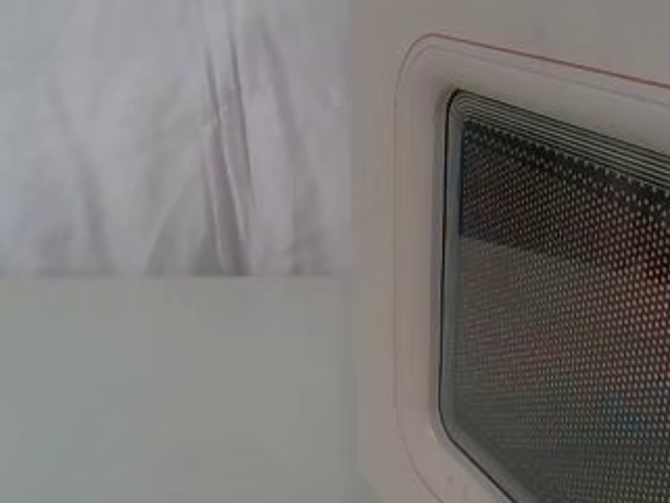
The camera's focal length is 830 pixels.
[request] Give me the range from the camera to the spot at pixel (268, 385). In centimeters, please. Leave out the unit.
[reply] 49.4
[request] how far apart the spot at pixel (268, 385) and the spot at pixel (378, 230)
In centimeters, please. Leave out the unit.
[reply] 21.4
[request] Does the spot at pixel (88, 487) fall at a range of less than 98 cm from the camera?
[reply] yep
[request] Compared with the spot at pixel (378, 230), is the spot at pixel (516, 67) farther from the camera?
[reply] nope
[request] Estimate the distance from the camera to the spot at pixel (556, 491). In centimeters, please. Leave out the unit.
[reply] 23.8
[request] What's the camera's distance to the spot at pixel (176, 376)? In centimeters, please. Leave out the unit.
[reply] 51.2
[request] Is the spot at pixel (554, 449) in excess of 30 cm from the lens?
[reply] nope
